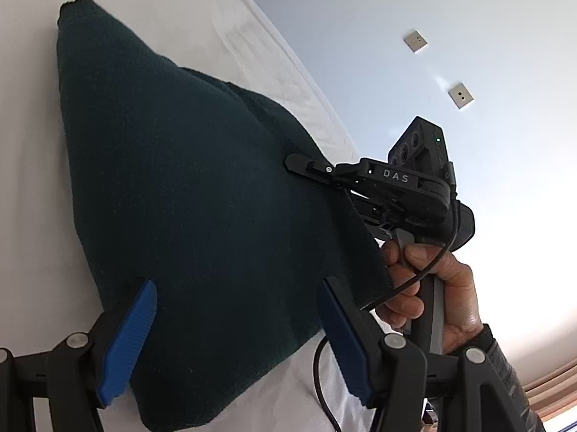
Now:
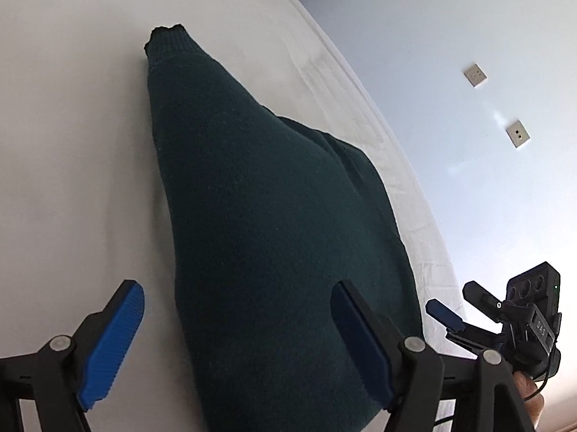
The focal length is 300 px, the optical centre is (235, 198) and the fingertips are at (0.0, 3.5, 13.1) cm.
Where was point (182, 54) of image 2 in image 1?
[89, 19]
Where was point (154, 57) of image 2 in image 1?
[61, 29]
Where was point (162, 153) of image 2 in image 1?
[67, 112]
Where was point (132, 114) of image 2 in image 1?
[44, 83]
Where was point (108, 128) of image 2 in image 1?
[19, 94]
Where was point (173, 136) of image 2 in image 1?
[78, 96]
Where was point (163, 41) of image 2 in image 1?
[68, 13]
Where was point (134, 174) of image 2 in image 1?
[43, 136]
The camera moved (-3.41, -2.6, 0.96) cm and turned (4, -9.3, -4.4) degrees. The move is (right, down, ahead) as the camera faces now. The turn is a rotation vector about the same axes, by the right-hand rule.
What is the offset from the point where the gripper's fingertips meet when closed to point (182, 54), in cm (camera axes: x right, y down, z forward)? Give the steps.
In image 1: (89, 19)
Lens distortion: too large to triangulate
Estimated depth: about 20.7 cm
Right of the camera: about -4.0 cm
Down from the camera: about -11.0 cm
From the fingertips = (right, down, depth) - fingertips = (-4.0, -11.0, 20.7) - (0.0, 3.5, 13.1) = (-4.0, -14.5, 7.6) cm
Between the fingers? no
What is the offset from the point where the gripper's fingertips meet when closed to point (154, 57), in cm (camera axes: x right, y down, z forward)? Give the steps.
In image 1: (61, 29)
Lens distortion: too large to triangulate
Estimated depth: about 21.0 cm
Right of the camera: about -6.3 cm
Down from the camera: about -11.1 cm
From the fingertips = (right, down, depth) - fingertips = (-6.3, -11.1, 21.0) - (0.0, 3.5, 13.1) = (-6.3, -14.6, 7.9) cm
Between the fingers? no
